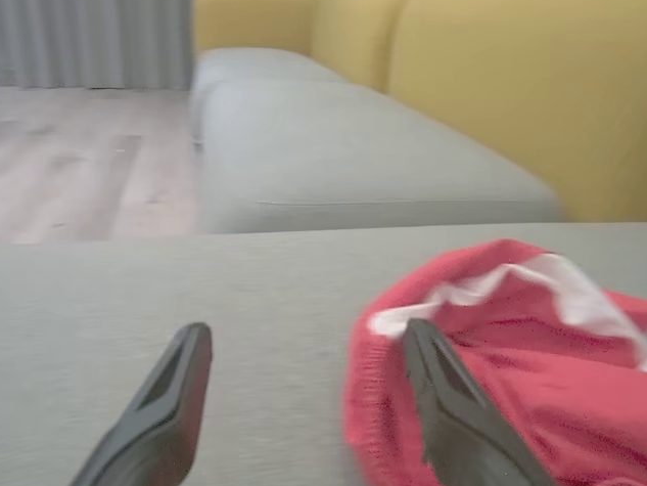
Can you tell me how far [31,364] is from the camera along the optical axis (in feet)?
0.950

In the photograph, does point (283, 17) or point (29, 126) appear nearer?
point (29, 126)

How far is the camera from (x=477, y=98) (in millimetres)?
1191

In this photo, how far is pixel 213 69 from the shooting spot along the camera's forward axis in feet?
6.615

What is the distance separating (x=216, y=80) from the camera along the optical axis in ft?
5.746

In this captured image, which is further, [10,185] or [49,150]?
[49,150]

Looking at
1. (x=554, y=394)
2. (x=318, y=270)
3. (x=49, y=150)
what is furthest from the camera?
(x=49, y=150)

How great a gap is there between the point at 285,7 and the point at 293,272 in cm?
275.6

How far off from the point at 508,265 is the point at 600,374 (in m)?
0.070

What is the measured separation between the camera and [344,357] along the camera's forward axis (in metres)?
0.310

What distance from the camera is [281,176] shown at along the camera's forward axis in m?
0.763

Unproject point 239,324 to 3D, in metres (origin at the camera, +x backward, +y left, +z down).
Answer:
(-0.337, 0.057, 0.056)

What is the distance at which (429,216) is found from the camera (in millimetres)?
757

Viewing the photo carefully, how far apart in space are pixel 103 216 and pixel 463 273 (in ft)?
4.653

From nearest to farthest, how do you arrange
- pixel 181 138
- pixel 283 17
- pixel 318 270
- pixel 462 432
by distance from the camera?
pixel 462 432 < pixel 318 270 < pixel 181 138 < pixel 283 17

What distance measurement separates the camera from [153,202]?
1.624 metres

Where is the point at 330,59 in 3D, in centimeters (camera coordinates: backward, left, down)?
(-241.3, -3.2, -84.5)

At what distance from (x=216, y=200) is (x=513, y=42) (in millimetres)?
706

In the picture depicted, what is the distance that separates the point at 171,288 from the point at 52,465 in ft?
0.558

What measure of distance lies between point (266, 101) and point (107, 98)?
240.2cm

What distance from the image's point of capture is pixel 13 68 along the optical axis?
11.246ft

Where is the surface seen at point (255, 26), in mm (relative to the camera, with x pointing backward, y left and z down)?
(-2857, 378, -1189)
